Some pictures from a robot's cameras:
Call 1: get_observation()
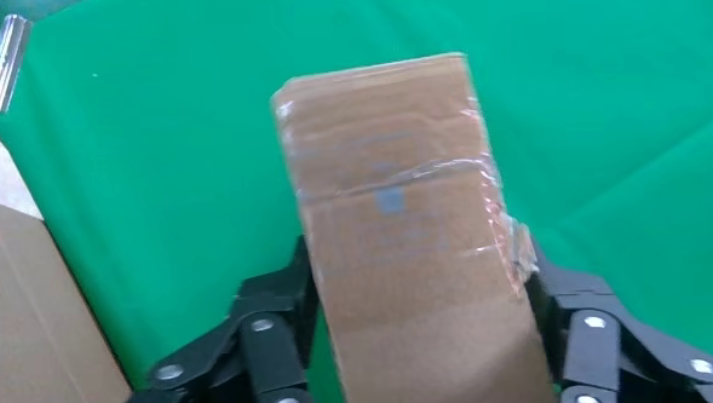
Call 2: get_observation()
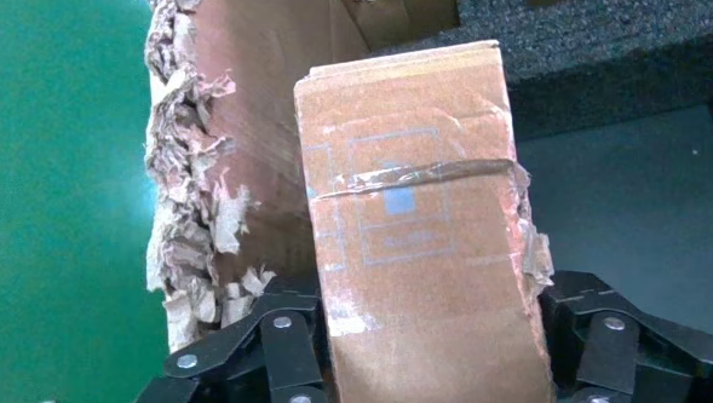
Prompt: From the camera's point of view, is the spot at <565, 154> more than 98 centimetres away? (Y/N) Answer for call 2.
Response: N.

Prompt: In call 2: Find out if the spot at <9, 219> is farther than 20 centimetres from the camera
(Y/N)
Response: Y.

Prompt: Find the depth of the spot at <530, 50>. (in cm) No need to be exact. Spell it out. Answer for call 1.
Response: Thirty-nine centimetres.

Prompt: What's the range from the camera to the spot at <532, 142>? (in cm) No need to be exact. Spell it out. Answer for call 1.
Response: Thirty-seven centimetres.

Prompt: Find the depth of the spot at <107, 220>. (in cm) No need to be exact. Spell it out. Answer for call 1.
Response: Thirty-four centimetres.

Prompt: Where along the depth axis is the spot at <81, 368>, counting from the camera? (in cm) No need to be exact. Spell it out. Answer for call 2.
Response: Forty centimetres.

